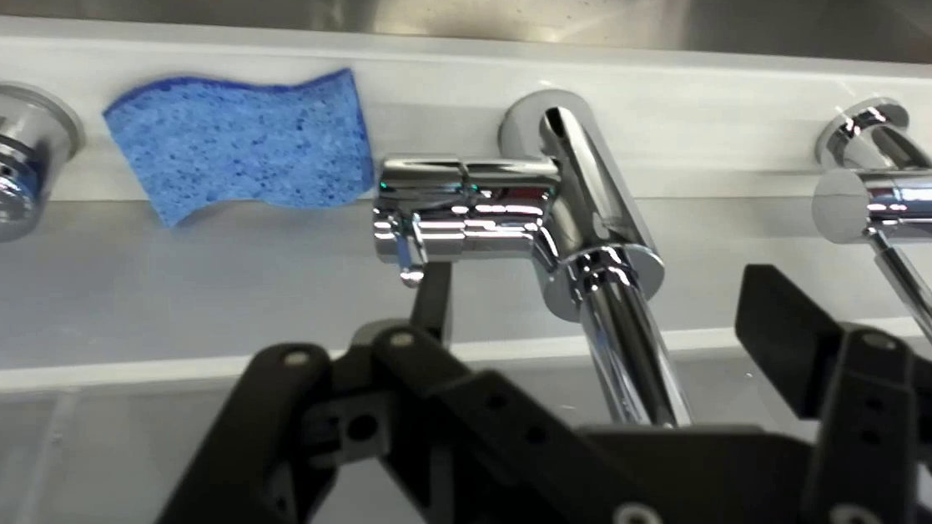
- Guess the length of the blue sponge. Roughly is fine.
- 11 centimeters
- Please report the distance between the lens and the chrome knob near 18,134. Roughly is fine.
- 26 centimeters
